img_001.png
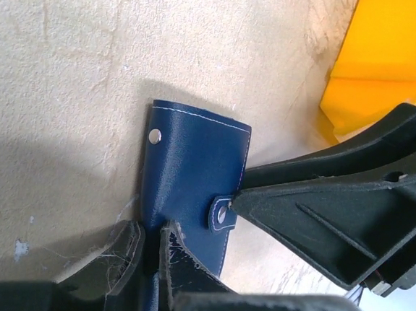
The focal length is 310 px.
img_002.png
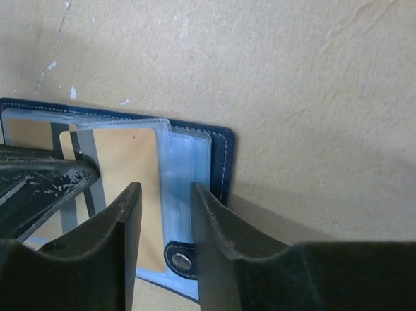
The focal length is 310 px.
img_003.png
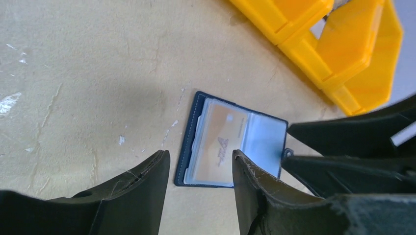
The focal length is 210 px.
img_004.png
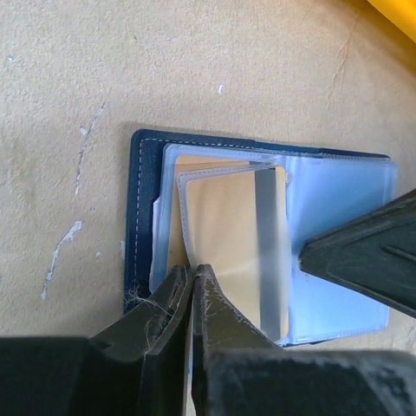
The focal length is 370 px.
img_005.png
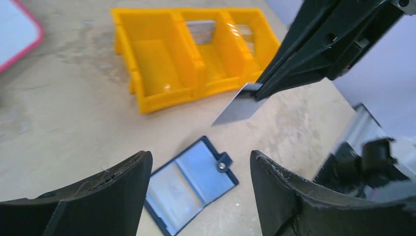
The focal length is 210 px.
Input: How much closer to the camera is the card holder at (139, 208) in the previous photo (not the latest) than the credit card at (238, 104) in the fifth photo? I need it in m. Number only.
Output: 0.058
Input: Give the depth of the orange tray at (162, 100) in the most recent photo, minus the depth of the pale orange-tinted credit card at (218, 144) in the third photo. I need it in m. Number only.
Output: 0.127
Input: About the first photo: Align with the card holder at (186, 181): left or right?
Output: right
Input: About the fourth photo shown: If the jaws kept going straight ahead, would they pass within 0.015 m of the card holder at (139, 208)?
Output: no
